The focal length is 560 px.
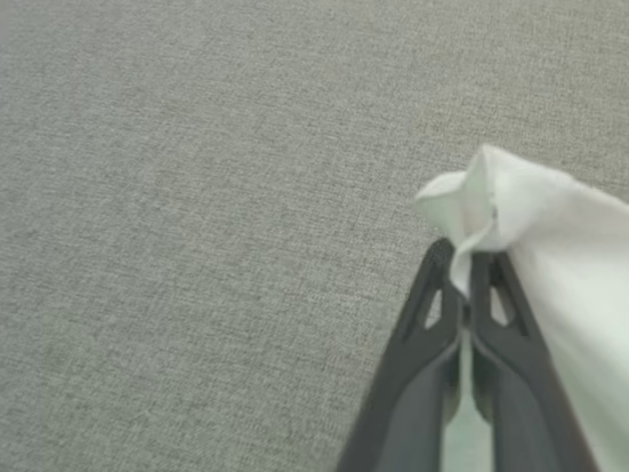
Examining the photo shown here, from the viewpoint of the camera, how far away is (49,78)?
0.284m

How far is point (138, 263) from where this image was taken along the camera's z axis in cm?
20.7

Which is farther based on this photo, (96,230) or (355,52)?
(355,52)

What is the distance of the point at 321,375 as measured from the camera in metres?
0.172

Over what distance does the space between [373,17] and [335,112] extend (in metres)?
0.076

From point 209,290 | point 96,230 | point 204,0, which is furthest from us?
point 204,0

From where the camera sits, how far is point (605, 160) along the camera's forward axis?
0.199 metres

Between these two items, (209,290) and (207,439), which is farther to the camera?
(209,290)

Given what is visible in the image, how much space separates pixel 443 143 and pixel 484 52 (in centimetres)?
6.6

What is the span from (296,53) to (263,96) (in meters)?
0.034

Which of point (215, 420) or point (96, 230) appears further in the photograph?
point (96, 230)

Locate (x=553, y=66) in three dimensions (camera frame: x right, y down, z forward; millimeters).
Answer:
(109, -79, 239)

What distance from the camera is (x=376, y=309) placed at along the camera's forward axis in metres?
0.180

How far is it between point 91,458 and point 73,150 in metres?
0.127

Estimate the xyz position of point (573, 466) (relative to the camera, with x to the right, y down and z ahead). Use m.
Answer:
(0.029, 0.026, 0.059)

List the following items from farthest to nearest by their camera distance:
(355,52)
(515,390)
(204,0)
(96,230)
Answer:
(204,0) > (355,52) > (96,230) > (515,390)

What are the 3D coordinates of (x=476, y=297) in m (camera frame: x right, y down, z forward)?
(0.025, 0.010, 0.083)

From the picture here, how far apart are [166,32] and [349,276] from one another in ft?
0.584

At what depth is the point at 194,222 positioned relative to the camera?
214mm

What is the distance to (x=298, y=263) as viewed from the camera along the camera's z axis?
0.642ft

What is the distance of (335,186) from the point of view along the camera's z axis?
8.36 inches

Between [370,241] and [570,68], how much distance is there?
0.133 m

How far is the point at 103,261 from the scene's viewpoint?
211mm
